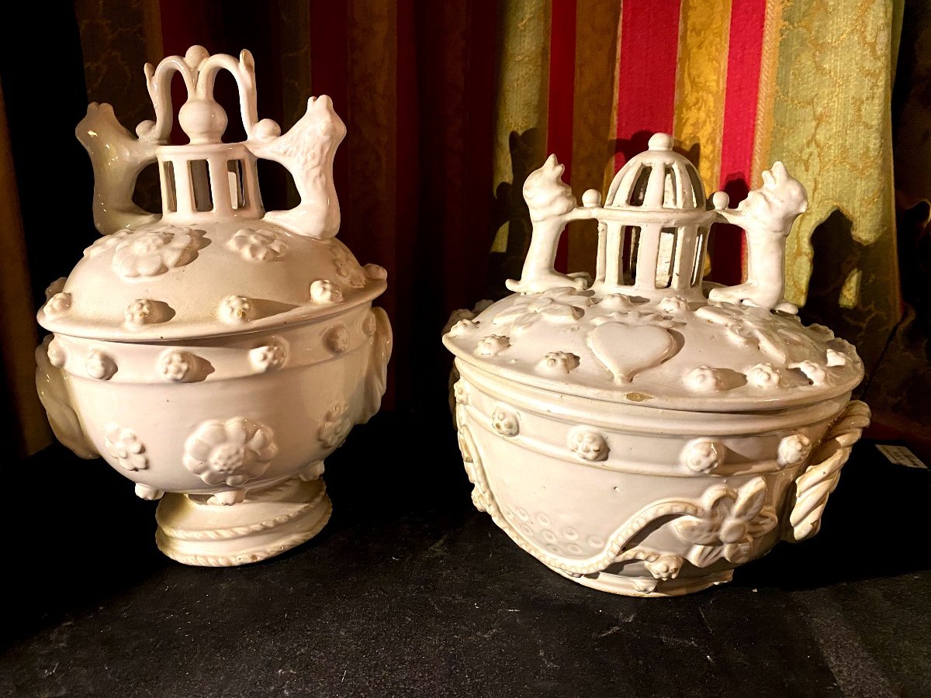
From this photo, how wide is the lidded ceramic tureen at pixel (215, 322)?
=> About 8.8in.
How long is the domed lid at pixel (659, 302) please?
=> close to 9.7in
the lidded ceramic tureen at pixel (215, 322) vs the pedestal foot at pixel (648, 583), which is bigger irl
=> That's the lidded ceramic tureen.
